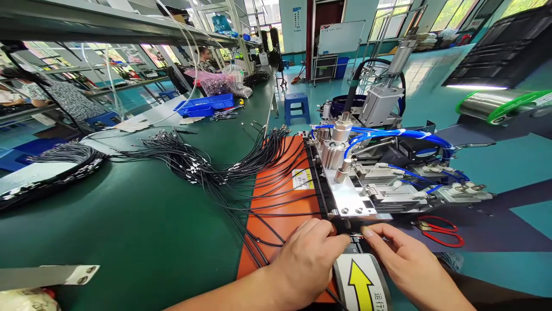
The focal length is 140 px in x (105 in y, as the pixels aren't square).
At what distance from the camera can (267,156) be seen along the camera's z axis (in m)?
0.440

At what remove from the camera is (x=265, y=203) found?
30.9 cm

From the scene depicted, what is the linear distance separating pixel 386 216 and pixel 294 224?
16.5cm

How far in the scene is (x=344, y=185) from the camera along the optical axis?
24.4 centimetres

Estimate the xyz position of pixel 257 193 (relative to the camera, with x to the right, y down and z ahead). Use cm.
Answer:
(-6.2, 12.3, 33.7)

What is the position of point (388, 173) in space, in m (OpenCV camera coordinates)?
(0.236, 0.051, 0.304)

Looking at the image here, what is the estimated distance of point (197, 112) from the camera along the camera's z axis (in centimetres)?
81.3

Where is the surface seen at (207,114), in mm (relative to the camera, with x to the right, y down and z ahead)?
(-456, -338, 829)

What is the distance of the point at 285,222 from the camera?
268 millimetres

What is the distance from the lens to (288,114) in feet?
6.548

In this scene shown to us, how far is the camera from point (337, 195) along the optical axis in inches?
9.09

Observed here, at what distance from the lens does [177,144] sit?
572 mm

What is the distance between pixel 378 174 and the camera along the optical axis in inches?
12.17

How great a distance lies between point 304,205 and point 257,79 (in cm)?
176.6

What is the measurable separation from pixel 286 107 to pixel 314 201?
1993mm
